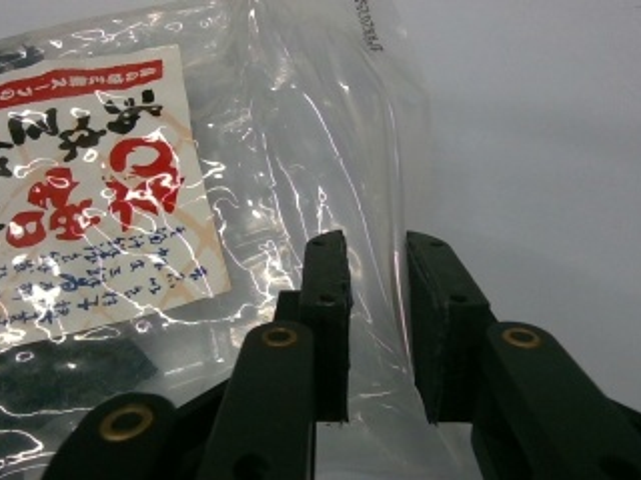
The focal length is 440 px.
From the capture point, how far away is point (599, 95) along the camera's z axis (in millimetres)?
145

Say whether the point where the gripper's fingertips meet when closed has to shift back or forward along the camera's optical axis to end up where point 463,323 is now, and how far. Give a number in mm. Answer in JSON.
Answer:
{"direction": "back", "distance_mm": 40}

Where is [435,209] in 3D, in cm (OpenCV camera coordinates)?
(3.6, -1.0, 13.3)

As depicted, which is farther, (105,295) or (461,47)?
(461,47)

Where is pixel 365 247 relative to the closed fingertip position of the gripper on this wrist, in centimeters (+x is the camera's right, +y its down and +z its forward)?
(-0.1, -0.5, 0.1)

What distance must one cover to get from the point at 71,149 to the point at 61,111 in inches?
0.66

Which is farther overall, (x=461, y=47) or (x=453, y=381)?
(x=461, y=47)

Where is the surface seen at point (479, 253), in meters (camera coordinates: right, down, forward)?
(0.047, 0.004, 0.126)

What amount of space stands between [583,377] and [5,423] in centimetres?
10.9

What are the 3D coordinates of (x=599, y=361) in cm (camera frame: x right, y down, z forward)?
(7.2, 3.1, 10.9)

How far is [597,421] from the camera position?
0.051m

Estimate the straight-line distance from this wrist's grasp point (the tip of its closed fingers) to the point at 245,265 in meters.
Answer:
0.033

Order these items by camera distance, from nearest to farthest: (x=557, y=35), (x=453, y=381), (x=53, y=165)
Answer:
(x=453, y=381) < (x=53, y=165) < (x=557, y=35)

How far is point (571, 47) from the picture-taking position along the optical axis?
0.156 m

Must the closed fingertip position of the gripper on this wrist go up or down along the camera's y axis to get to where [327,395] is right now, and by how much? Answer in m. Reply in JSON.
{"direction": "down", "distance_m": 0.021}

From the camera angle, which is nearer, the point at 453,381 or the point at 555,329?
the point at 453,381

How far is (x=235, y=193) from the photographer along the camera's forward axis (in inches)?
5.23

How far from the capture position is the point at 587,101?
0.473 ft

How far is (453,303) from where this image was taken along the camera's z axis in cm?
7.2

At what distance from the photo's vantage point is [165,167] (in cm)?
13.2

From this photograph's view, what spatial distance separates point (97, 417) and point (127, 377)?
43mm

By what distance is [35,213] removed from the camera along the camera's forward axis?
0.126 m

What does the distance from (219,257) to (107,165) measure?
0.046 metres

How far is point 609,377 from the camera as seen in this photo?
0.107 meters

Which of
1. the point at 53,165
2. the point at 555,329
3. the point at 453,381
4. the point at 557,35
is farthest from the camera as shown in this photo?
the point at 557,35

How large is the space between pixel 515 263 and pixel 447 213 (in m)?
0.025

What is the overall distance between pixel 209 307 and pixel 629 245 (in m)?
0.117
